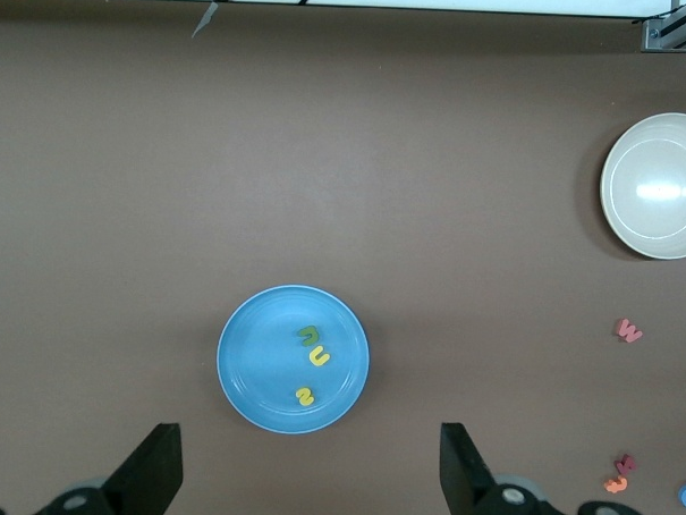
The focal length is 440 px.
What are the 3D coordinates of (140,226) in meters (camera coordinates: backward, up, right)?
(-0.576, 0.041, -0.268)

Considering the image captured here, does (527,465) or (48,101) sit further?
(527,465)

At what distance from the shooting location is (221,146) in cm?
58.0

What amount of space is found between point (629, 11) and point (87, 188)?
762 millimetres

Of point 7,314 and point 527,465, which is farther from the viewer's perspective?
point 527,465

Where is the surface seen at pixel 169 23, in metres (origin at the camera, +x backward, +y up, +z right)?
(-0.571, 0.304, -0.226)

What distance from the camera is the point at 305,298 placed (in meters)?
0.584

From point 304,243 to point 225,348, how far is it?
0.570 feet

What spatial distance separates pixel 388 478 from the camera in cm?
61.0

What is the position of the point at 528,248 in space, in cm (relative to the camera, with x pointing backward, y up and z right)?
(-61.2, 1.2, 25.9)

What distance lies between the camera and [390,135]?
1.949 feet

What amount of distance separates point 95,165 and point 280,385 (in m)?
0.378

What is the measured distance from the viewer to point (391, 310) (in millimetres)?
602

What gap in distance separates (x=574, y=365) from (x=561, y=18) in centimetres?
48.3

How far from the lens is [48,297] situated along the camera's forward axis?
572mm

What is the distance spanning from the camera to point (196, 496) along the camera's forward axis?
23.35 inches

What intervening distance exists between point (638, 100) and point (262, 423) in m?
0.682

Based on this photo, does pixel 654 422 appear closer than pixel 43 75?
No

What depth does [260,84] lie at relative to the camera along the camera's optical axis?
581 mm

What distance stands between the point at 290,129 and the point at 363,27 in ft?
0.549

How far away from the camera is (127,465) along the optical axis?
0.119m
